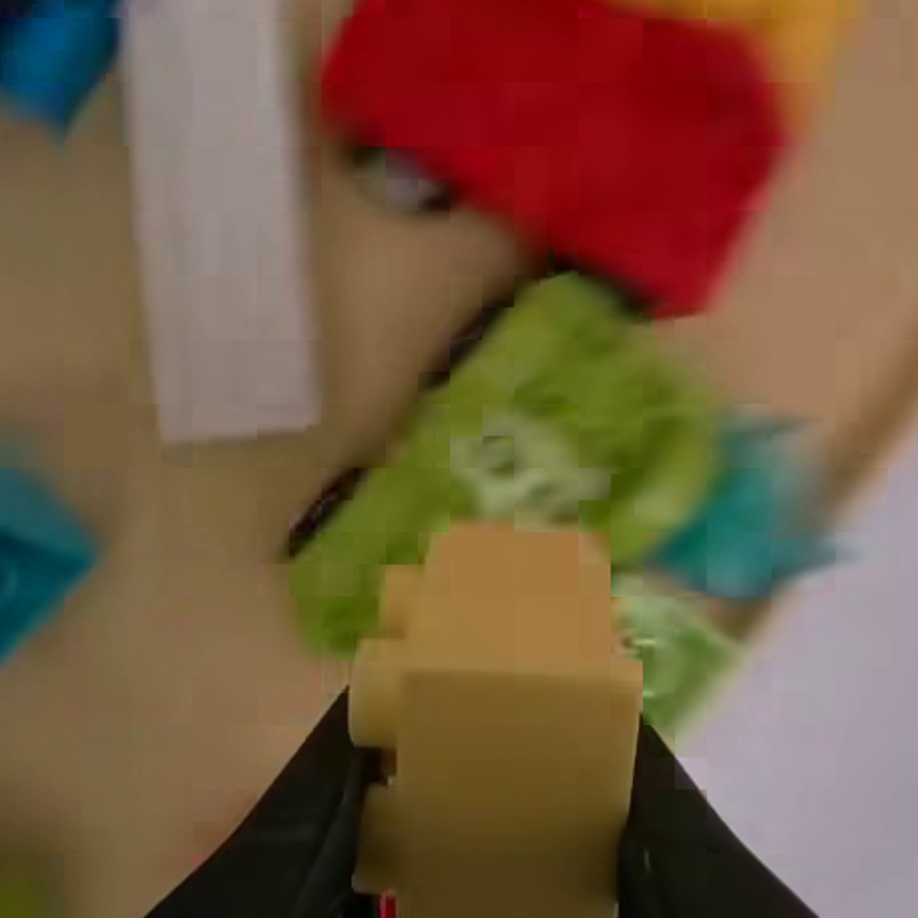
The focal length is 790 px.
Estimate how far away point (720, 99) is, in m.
0.159
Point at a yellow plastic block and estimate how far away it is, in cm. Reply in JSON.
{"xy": [513, 625], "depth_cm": 6.8}
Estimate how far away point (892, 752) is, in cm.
20.5
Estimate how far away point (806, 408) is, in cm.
19.3
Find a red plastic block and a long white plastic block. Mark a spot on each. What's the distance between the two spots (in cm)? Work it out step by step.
Red plastic block: at (563, 123), depth ≈ 15.6 cm
Long white plastic block: at (219, 215), depth ≈ 16.3 cm
Difference across the image ≈ 7.3 cm
Depth difference = 16.3 - 15.6 = 0.7 cm
Straight-line distance = √(difference across the image² + depth difference²) = √(7.3² + 0.7²) = 7.3 cm
